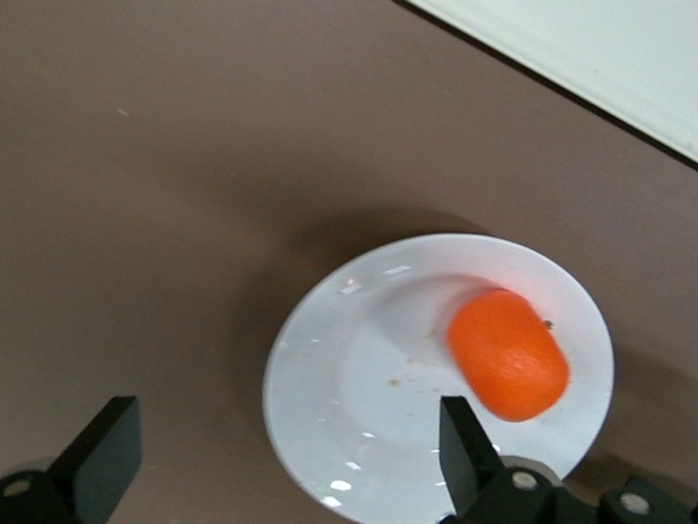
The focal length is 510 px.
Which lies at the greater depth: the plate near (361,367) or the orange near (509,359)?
the plate
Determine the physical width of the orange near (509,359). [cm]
5.5 cm
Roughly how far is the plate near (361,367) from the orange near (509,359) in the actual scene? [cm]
9.6 cm
